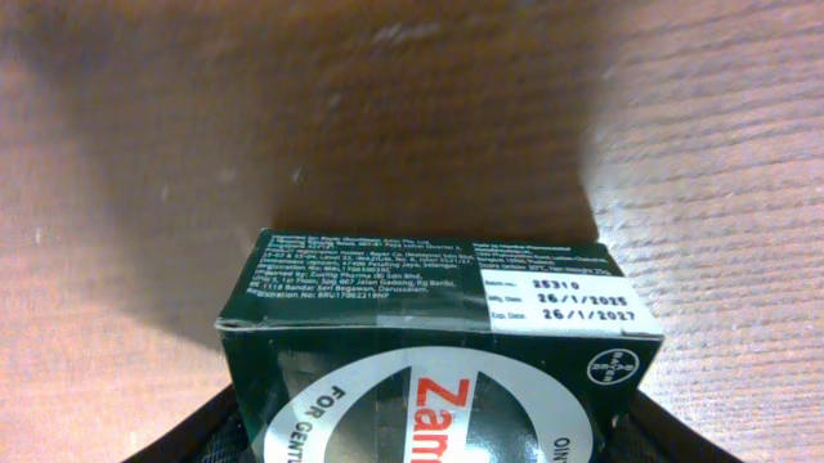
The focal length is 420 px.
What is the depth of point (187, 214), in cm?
7.5
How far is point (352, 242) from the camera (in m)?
0.074
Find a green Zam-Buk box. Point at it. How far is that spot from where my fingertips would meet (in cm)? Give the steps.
Where the fingertips would meet: at (411, 380), depth ≈ 9.5 cm
Green Zam-Buk box: at (428, 351), depth ≈ 5.7 cm
Ahead = object depth - fingertip depth = 5.7 - 9.5 = -3.8 cm
Right of the fingertips ≈ 0.3 cm
Down from the fingertips ≈ -1.7 cm
Straight-line distance = √(ahead² + right² + down²) = √((-3.8)² + 0.3² + (-1.7)²) = 4.2 cm
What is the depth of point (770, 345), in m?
0.096
